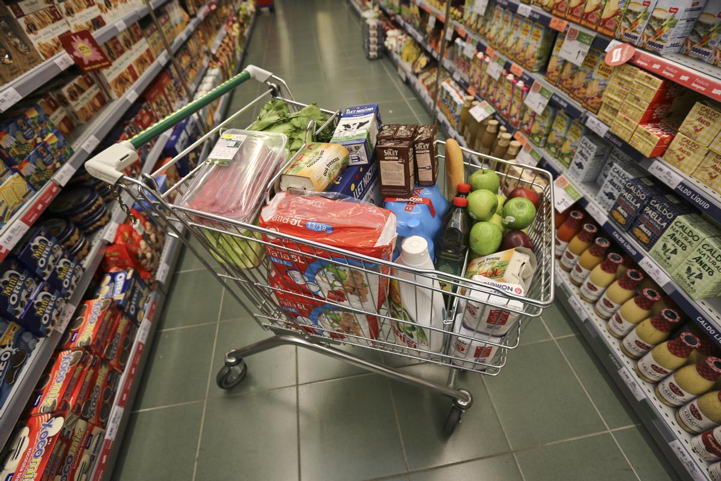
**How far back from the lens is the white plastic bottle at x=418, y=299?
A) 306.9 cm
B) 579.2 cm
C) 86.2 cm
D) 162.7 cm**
C)

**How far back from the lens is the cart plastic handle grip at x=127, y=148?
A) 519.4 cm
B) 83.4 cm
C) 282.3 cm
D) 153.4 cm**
B)

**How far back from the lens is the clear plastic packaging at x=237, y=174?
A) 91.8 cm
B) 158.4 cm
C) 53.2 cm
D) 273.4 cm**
A)

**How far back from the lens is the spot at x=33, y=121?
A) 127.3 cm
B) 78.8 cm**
A)

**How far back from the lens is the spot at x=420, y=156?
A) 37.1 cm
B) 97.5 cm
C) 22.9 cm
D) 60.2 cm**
B)

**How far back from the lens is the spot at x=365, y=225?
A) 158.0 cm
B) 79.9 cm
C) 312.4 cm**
B)

